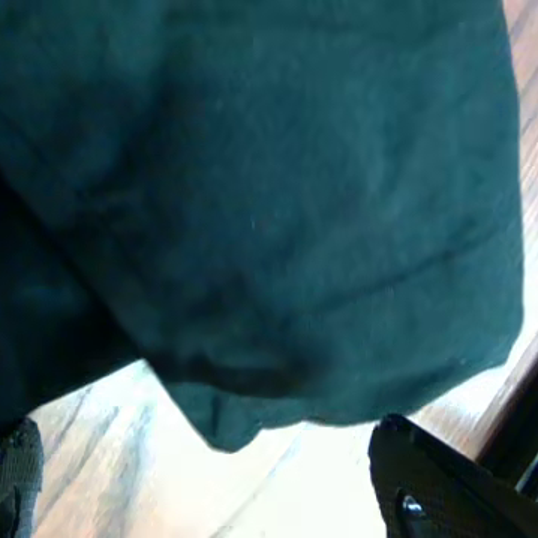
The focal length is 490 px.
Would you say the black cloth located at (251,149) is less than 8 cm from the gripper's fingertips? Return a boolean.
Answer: True
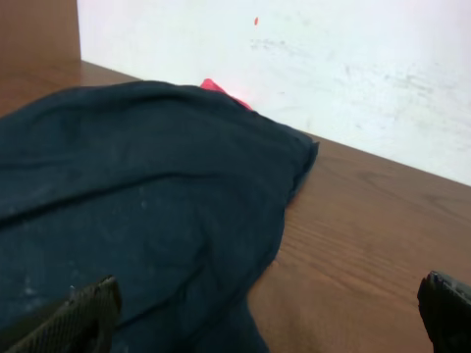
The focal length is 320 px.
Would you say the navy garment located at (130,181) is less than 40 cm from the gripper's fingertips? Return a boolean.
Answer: True
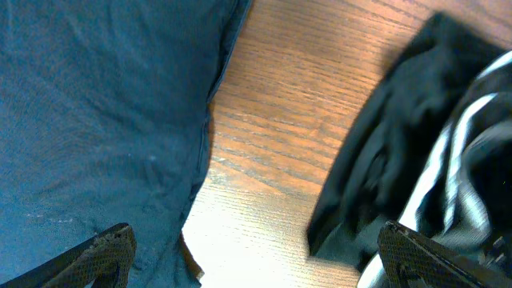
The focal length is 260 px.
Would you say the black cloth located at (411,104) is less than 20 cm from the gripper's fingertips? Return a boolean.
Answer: False
